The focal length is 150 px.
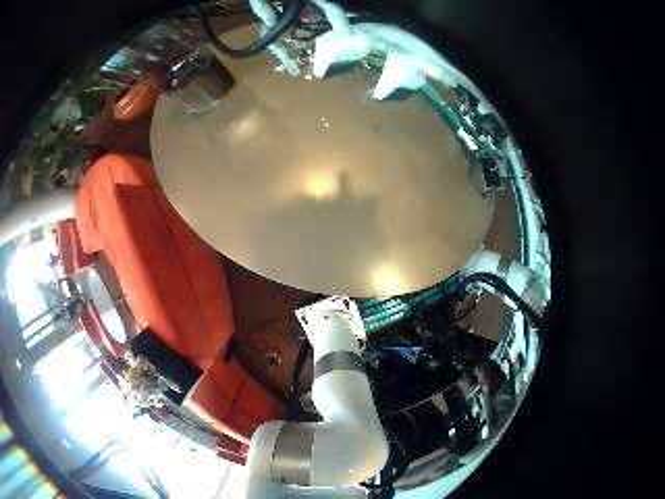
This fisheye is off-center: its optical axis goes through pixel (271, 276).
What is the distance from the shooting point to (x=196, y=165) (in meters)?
0.238

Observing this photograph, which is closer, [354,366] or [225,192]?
[354,366]

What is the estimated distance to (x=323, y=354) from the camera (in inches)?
9.52

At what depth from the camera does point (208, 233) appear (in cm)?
27.7

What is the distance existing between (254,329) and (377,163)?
1.236m

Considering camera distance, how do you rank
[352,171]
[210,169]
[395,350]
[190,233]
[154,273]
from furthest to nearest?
1. [190,233]
2. [154,273]
3. [395,350]
4. [210,169]
5. [352,171]

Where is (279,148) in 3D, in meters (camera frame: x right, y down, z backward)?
(0.013, -0.205, -0.205)

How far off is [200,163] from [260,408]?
1.840 m

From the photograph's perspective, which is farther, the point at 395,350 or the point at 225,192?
the point at 395,350

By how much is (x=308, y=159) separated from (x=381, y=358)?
535 millimetres

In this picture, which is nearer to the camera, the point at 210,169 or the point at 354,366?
the point at 354,366

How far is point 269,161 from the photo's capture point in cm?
21.5

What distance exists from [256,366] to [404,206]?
1.566 meters

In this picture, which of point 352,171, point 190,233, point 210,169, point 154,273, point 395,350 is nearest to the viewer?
point 352,171

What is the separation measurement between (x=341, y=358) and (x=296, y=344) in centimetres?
104.6

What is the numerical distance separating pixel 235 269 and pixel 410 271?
100.5 centimetres

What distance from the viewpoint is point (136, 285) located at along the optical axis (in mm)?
560

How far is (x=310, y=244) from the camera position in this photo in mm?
244

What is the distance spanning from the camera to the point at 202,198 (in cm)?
25.7

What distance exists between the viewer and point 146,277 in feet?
1.785

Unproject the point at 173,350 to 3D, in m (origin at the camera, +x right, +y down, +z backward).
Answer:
(-0.477, 0.361, -0.637)

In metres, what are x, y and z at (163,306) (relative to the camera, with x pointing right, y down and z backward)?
(-0.469, 0.131, -0.586)

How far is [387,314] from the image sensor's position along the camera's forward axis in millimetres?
315
